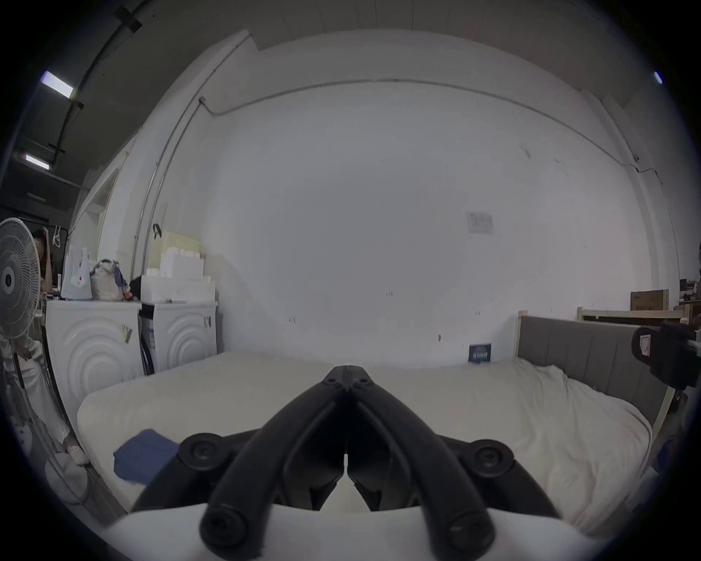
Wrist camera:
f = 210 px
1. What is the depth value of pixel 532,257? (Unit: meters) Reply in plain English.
Estimated at 1.18 meters.
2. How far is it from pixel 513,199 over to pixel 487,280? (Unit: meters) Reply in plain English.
It comes to 0.75 meters.
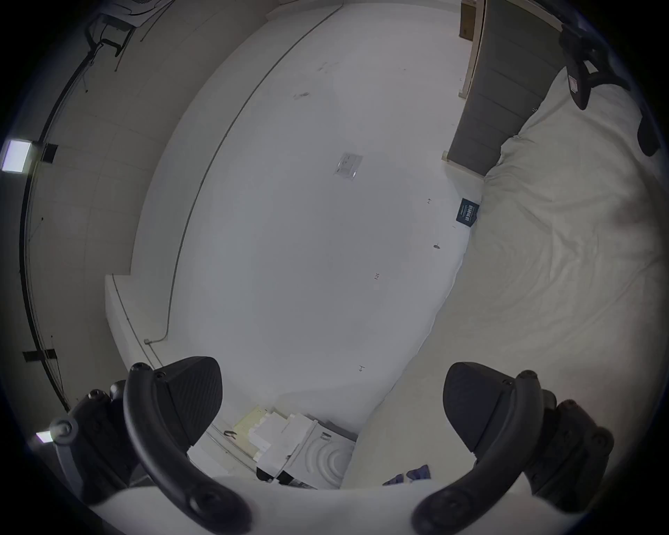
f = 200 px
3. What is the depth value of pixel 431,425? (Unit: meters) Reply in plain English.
Estimated at 0.46 meters.
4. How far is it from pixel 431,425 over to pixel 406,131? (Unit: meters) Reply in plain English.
It comes to 1.76 meters.
